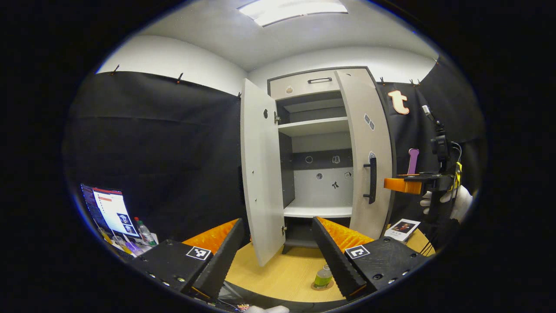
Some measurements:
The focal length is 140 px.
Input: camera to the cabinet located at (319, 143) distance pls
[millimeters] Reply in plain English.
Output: Roughly 747 millimetres from the viewpoint.
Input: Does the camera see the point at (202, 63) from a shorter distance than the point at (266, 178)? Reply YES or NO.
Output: NO
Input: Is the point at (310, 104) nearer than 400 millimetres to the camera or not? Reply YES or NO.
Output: NO
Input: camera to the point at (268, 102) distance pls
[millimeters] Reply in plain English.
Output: Around 512 millimetres.
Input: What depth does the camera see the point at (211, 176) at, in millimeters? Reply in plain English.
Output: Around 911 millimetres.
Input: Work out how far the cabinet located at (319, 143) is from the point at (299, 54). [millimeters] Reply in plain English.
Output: roughly 1552 millimetres
